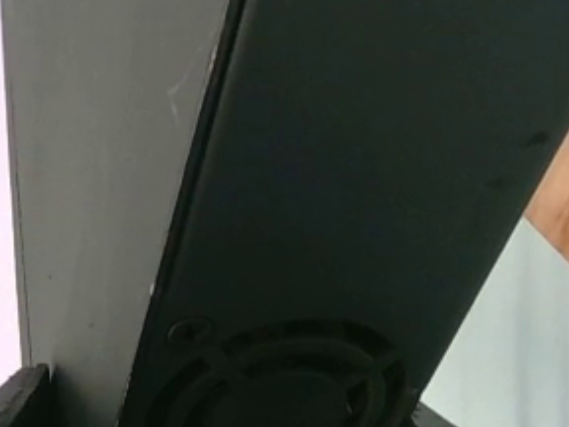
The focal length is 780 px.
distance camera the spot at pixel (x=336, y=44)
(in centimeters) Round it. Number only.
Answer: 7
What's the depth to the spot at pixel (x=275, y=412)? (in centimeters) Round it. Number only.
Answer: 10
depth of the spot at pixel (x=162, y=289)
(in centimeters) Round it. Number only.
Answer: 8
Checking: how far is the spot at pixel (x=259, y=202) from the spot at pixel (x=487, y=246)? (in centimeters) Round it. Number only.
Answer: 3
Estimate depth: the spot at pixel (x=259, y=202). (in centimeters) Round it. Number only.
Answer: 8
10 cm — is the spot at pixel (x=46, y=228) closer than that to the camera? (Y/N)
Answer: N
